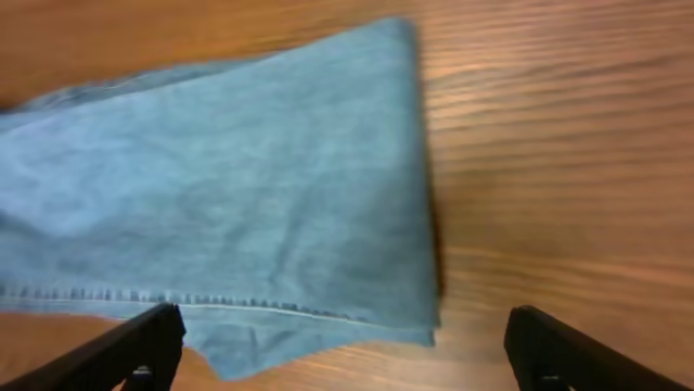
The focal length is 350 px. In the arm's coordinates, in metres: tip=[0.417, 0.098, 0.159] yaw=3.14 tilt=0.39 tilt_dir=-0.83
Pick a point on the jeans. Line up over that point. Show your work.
Jeans: pixel (240, 185)
Going straight down, the gripper lands at: (400, 220)
Gap right in the picture ≈ -0.123 m
Gap up in the picture ≈ 0.016 m
Picture right, in the arm's axes = (cos(yaw), sin(yaw)) = (cos(3.14), sin(3.14)) = (-1.000, 0.002)
Picture up, in the arm's axes = (-sin(yaw), cos(yaw)) = (-0.002, -1.000)
Move = gap right × picture right + gap up × picture up = -0.123 × (-1.000, 0.002) + 0.016 × (-0.002, -1.000) = (0.123, -0.016) m
Goal = tip + move = (0.417, 0.098) + (0.123, -0.016) = (0.540, 0.082) m
Distance to move = √(0.123² + (-0.016)²) = 0.124 m
Lined up to begin with (within 0.02 m)? 0.124 ≥ 0.02, so no
